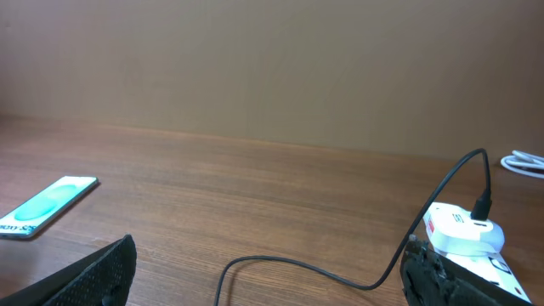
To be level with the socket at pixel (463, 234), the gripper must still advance 16.0 centimeters.
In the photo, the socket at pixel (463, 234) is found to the right of the gripper.
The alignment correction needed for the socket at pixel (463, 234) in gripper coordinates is 20.8 centimeters to the right and 13.1 centimeters down.
